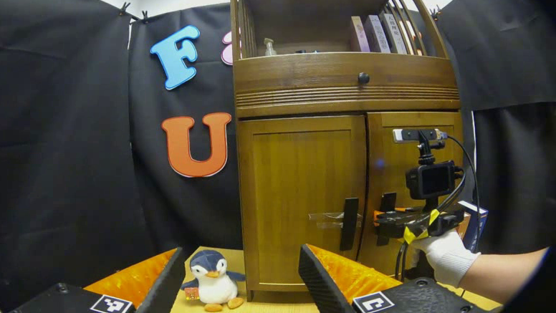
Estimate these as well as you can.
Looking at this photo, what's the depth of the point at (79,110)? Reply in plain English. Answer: Measured from the camera, the point at (79,110) is 570 mm away.
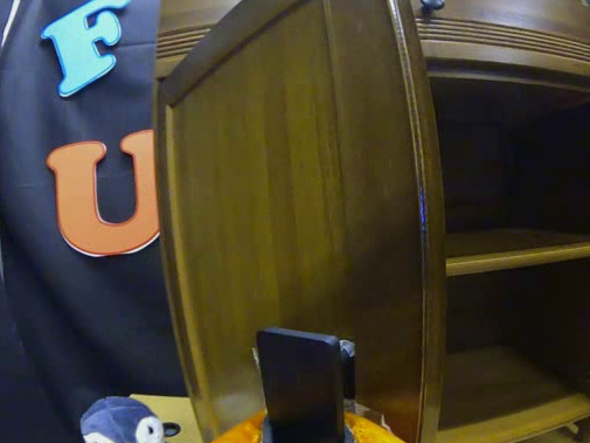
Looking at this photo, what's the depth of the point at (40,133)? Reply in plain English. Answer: Measured from the camera, the point at (40,133) is 707 mm away.
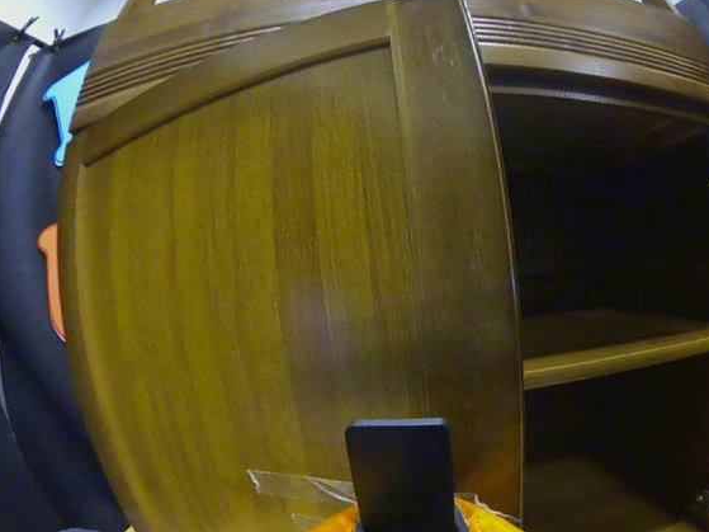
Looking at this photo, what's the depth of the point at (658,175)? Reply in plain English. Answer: Measured from the camera, the point at (658,175) is 342 mm away.
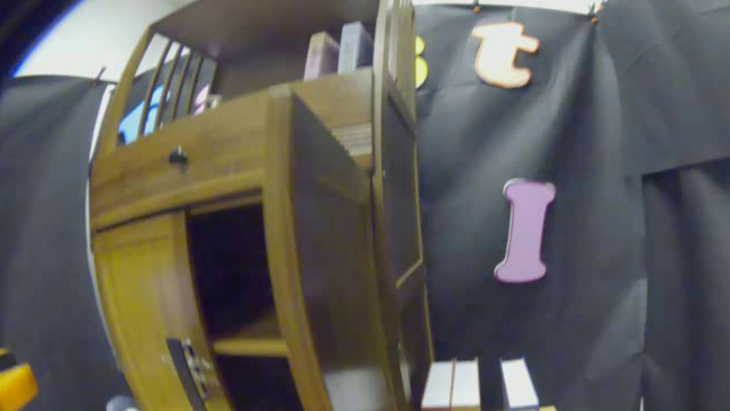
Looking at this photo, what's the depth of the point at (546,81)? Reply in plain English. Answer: Measured from the camera, the point at (546,81) is 931 mm away.
